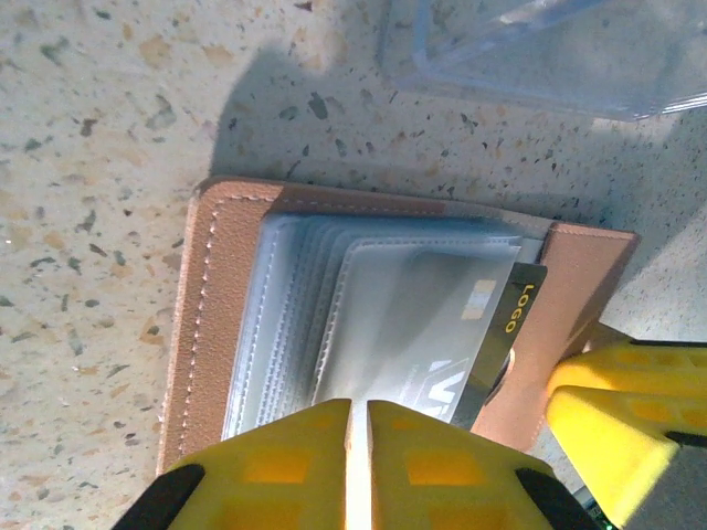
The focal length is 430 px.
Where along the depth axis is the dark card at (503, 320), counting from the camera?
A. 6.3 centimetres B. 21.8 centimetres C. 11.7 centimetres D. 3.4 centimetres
C

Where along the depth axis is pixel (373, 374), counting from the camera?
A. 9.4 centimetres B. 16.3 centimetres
A

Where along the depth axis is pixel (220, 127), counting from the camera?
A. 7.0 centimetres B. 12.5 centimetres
A

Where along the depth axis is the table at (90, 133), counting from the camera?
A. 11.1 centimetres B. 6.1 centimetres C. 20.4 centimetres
B

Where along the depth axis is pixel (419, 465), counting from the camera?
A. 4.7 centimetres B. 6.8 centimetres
B

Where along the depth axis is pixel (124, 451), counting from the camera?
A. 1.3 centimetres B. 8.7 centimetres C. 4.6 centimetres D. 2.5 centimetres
B

